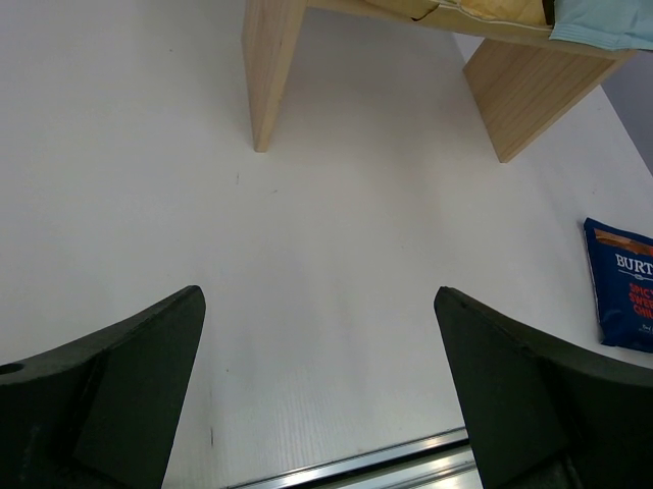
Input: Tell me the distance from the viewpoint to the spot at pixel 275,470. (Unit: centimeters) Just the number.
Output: 36.0
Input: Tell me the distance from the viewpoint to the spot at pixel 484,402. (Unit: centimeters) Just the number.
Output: 10.9
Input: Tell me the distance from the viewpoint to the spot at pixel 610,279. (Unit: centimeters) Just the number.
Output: 55.9
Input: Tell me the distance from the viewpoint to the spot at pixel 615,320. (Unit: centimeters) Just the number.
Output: 53.3
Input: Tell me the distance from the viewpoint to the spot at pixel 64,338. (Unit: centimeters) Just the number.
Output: 35.3
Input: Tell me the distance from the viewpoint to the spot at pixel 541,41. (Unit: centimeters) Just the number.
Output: 37.0
